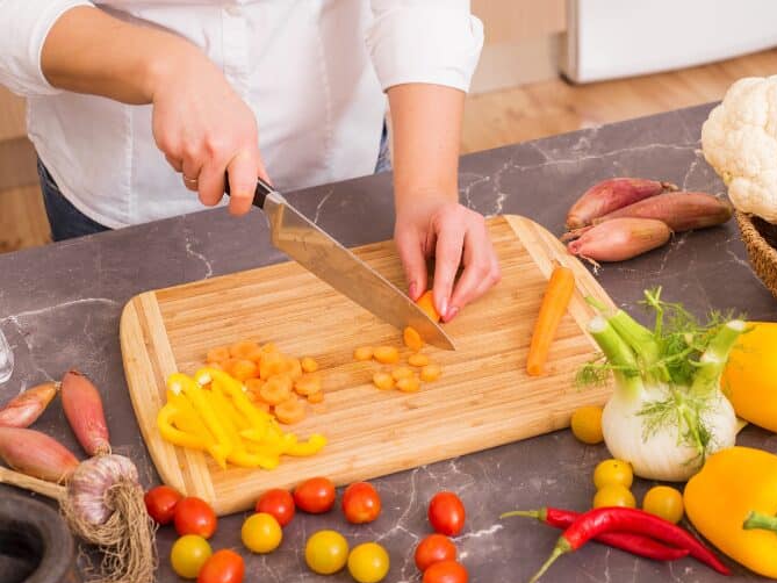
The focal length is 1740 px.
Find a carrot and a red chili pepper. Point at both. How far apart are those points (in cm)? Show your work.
Carrot: at (549, 317), depth ≈ 129.1 cm
Red chili pepper: at (627, 525), depth ≈ 111.7 cm
Gap across the image ≈ 14.5 cm
Depth gap = 129.1 - 111.7 = 17.4 cm
Distance = √(gap across the image² + depth gap²) = √(14.5² + 17.4²) = 22.6 cm
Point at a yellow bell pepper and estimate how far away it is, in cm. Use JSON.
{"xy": [763, 510], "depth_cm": 108.6}
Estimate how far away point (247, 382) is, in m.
1.253
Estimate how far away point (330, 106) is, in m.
1.547
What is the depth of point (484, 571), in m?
1.115
